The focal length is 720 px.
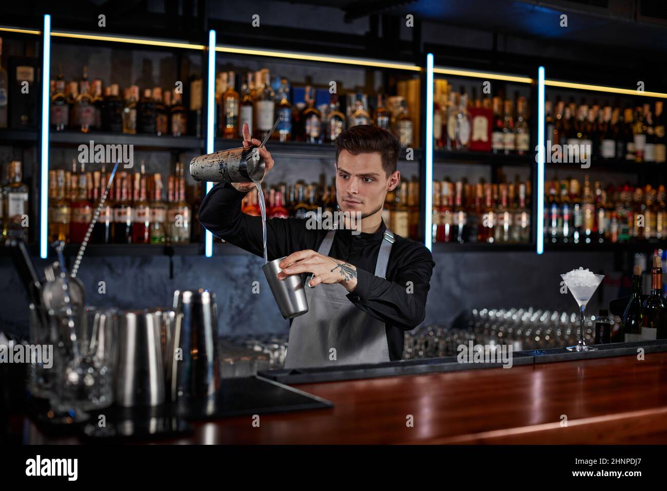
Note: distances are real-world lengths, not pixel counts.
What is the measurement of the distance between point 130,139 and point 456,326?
212cm

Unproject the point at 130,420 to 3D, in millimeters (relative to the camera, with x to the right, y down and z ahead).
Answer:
(-329, 284, 1167)

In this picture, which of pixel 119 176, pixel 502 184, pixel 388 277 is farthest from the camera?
pixel 502 184

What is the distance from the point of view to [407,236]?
11.8 feet

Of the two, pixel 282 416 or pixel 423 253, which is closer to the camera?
pixel 282 416

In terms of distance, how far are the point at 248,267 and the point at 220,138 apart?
29.7 inches

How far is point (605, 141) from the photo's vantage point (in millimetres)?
4062

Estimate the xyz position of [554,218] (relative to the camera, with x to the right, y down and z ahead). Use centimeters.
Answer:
(123, -15, 400)

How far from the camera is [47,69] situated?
2.82 m

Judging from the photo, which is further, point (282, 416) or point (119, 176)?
point (119, 176)

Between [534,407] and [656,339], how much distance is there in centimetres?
101

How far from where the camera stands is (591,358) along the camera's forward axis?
1.98m

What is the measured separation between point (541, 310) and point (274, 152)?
1983 millimetres

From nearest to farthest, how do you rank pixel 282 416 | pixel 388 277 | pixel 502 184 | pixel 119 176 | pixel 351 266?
pixel 282 416 → pixel 351 266 → pixel 388 277 → pixel 119 176 → pixel 502 184

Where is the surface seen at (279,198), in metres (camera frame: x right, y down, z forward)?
(-0.25, -0.22, 3.34)

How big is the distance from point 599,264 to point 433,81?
1753 mm

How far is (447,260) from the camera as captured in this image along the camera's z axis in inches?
161

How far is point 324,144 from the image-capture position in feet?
11.0

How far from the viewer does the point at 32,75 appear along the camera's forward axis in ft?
9.46

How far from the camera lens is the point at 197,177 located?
203 centimetres

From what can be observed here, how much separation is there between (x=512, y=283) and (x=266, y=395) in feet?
10.4

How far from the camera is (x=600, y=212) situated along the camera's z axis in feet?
13.4

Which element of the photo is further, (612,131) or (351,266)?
(612,131)
